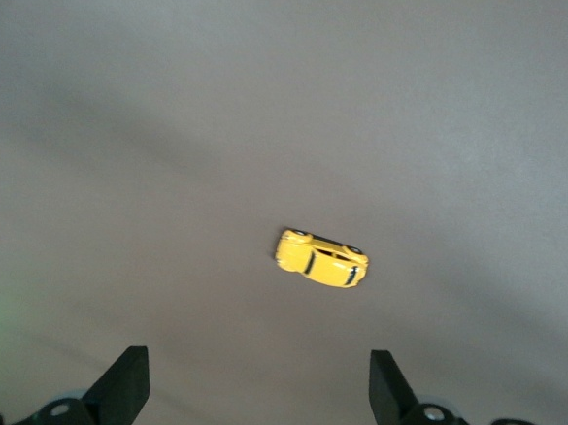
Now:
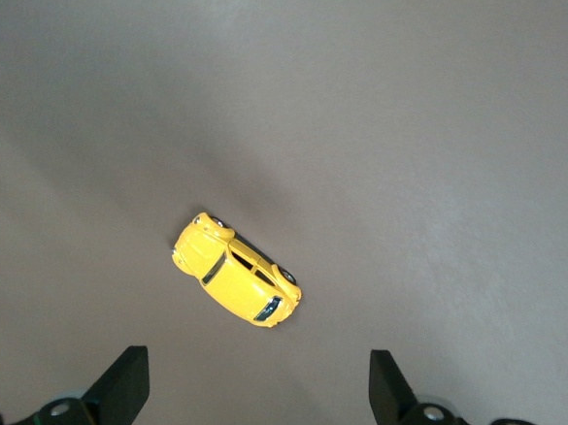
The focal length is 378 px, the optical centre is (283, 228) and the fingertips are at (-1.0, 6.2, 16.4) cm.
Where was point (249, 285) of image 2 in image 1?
[334, 266]
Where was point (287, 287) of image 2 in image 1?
[358, 257]
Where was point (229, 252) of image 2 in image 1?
[315, 250]
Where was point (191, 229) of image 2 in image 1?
[284, 243]
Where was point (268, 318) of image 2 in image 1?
[352, 281]
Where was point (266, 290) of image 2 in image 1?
[346, 264]
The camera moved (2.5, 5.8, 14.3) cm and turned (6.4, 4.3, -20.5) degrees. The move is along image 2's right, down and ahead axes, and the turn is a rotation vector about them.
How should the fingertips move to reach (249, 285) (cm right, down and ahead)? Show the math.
Match in image 1: (334, 266)
Lens distortion: small
Corrected for the turn = (334, 266) rotated by (-6.4, -4.3, 20.5) degrees = (282, 319)
Parallax in y = 319 − 285 = 34 px
Pixels from centre = 319 − 228 = 91 px
Depth = (focal length × move down − pixels from centre × move ahead) ÷ parallax = (378 × 5.8 − 91 × 14.3) ÷ 34 = (2192.4 − 1301.3) ÷ 34 = 891.1 ÷ 34 = 26.2 cm
Right of the camera = (x − centre x) × depth ÷ focal length = (249 − 283) × 26.2 ÷ 378 = -2.4 cm
Down from the camera = (y − centre y) × depth ÷ focal length = (285 − 228) × 26.2 ÷ 378 = 4.0 cm
From the fingertips = (right, down, depth) − fingertips = (-2.4, 4.0, 26.2) − (-1.0, 6.2, 16.4) = (-1.4, -2.2, 9.8) cm
Between the fingers? no
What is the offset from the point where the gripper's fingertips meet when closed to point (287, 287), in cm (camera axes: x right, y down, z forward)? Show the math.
Match in image 1: (358, 257)
Lens distortion: small
Corrected for the turn = (358, 257) rotated by (-6.4, -4.3, 20.5) degrees = (308, 318)
Parallax in y = 318 − 287 = 31 px
Pixels from centre = 318 − 228 = 90 px
Depth = (focal length × move down − pixels from centre × move ahead) ÷ parallax = (378 × 5.8 − 90 × 14.3) ÷ 31 = (2192.4 − 1287) ÷ 31 = 905.4 ÷ 31 = 29.2 cm
Right of the camera = (x − centre x) × depth ÷ focal length = (287 − 283) × 29.2 ÷ 378 = 0.3 cm
Down from the camera = (y − centre y) × depth ÷ focal length = (287 − 228) × 29.2 ÷ 378 = 4.6 cm
From the fingertips = (right, down, depth) − fingertips = (0.3, 4.6, 29.2) − (-1.0, 6.2, 16.4) = (1.3, -1.6, 12.8) cm
Between the fingers? no
